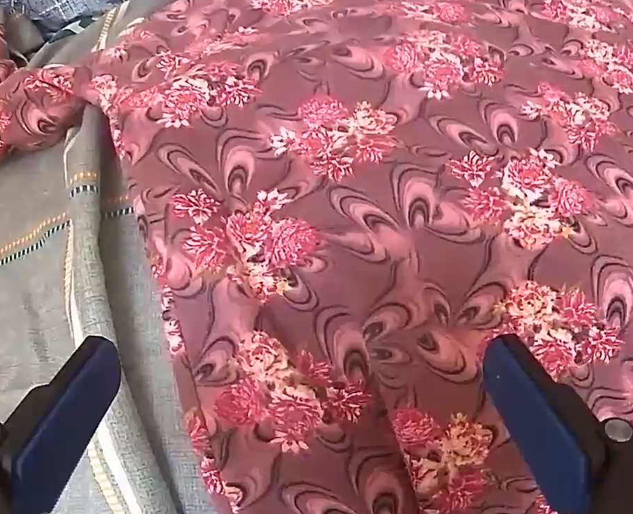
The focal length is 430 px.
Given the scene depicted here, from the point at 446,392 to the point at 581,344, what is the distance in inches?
2.81

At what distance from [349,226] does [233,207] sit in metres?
0.057

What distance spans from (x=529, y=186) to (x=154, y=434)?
0.223 metres

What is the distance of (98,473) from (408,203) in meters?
0.200

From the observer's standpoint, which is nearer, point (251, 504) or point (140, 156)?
point (251, 504)

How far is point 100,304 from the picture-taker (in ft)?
0.627

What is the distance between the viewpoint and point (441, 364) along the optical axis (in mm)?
173

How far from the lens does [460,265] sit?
19.1 centimetres

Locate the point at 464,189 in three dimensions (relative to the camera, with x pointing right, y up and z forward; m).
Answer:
(0.075, 0.033, 0.208)

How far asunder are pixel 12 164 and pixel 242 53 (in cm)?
18.8

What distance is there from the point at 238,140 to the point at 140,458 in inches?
6.53

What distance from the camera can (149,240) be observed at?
20.7cm

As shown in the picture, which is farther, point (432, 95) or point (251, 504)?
point (432, 95)

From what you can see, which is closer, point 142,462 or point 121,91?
point 142,462

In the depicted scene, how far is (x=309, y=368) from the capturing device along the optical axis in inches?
6.99

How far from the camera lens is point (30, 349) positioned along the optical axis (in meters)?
0.193

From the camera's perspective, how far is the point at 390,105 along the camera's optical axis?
0.227m

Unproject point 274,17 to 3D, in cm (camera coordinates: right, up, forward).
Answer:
(-3.1, 18.3, 29.3)

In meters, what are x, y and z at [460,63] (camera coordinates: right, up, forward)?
(0.091, 0.118, 0.238)

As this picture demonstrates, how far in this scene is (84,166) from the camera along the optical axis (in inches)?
8.83

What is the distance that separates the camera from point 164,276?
0.199 meters
